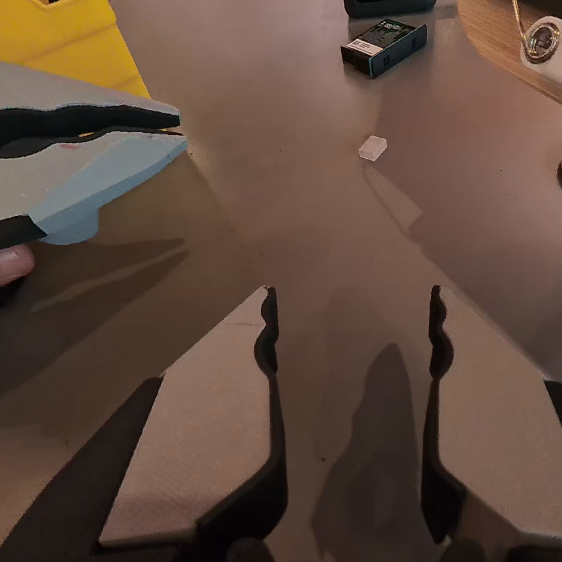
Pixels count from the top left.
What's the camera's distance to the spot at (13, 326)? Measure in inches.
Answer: The depth is 9.9 inches.
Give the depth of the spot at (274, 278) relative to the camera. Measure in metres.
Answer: Close to 0.225 metres.
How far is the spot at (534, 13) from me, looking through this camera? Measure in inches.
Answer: Maybe 5.8 inches.
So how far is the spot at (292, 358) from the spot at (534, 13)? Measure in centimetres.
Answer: The distance is about 16.5 centimetres.
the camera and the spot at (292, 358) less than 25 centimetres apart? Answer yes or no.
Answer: Yes.
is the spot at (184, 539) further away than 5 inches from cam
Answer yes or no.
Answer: No.
